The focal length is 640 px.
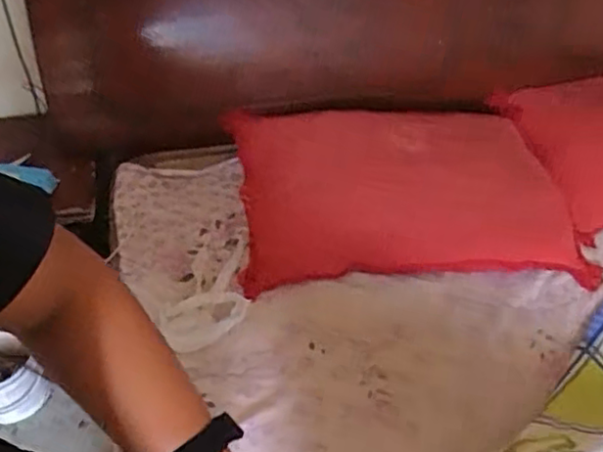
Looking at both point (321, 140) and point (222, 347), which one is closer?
point (222, 347)

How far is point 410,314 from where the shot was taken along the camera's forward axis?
3.704 feet

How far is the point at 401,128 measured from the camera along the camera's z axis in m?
1.254

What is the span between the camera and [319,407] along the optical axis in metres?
1.002

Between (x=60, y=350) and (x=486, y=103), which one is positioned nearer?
(x=60, y=350)

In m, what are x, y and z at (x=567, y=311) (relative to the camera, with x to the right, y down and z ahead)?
(0.456, 0.147, 1.126)

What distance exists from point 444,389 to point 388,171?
1.409 ft

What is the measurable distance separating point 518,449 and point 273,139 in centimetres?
78.5

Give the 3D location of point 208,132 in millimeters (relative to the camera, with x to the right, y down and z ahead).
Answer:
(-216, -218, 1480)

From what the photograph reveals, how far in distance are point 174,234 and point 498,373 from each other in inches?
25.00

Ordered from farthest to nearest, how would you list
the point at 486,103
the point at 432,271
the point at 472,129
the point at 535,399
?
the point at 486,103
the point at 472,129
the point at 432,271
the point at 535,399

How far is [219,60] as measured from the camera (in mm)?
1552

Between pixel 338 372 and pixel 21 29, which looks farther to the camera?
pixel 21 29

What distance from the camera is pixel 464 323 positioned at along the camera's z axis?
3.660 ft

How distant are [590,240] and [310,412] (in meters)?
0.635

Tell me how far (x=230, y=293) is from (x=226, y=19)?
71.7 cm

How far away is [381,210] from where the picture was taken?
49.47 inches

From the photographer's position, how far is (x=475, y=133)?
1.333 m

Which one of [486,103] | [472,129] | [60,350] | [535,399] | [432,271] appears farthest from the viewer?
[486,103]

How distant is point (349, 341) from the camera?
1.089 m

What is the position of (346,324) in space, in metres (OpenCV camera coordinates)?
(0.076, 0.170, 1.108)

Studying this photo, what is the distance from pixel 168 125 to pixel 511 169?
0.805 m

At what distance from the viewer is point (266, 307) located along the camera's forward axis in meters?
1.115
